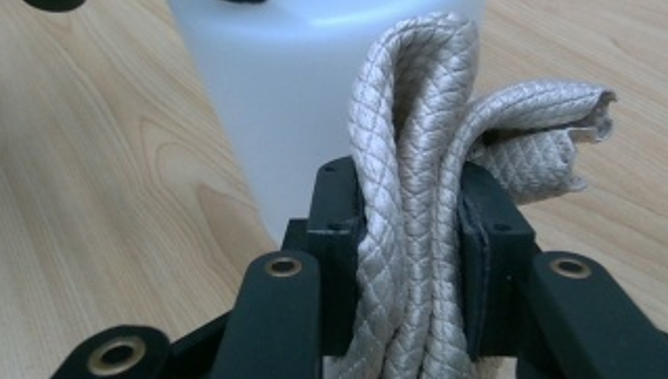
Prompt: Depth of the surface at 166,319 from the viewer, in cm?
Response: Roughly 18.9 centimeters.

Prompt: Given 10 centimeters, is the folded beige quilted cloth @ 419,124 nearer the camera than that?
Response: Yes.

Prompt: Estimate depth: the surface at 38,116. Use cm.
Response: Roughly 28.5 centimeters.

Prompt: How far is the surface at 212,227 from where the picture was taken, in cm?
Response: Roughly 21.3 centimeters.

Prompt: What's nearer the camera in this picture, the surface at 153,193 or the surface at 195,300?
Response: The surface at 195,300.

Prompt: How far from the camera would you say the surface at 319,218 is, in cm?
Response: Roughly 7.6 centimeters.

